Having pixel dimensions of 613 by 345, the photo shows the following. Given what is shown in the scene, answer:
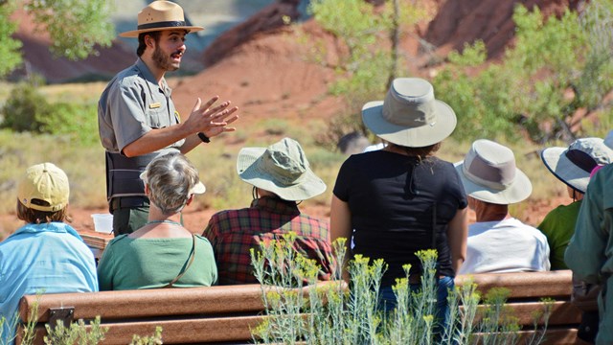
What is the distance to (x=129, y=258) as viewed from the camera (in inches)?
304

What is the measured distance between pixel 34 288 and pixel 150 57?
2.47m

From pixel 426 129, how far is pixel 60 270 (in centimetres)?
153

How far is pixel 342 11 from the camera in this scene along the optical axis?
39594 millimetres

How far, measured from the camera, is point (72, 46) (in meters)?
32.6

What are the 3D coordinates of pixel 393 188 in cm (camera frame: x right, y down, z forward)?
(33, 6, 736)

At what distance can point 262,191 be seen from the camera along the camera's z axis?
8.87 metres

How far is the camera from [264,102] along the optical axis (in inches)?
2862

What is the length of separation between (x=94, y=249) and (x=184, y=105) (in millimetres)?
62559

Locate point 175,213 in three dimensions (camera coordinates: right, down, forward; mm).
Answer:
(-532, 166, 7937)

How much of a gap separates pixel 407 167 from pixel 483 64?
5825 cm

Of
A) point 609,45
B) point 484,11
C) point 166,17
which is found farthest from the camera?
point 484,11

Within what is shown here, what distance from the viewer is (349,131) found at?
4325cm

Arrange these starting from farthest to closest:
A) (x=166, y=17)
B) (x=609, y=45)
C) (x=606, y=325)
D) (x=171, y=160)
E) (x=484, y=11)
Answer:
(x=484, y=11) → (x=609, y=45) → (x=166, y=17) → (x=171, y=160) → (x=606, y=325)

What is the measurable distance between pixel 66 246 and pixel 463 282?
5.08 ft

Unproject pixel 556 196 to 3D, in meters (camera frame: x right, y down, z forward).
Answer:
(3.41, 0.33, 26.58)

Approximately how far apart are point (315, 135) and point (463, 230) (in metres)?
41.0

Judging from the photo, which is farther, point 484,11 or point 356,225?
point 484,11

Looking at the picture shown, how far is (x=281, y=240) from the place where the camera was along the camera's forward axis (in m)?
8.66

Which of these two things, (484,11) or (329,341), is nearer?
(329,341)

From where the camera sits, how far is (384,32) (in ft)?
148

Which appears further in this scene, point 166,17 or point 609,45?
point 609,45

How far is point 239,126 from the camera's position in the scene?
63.0 metres
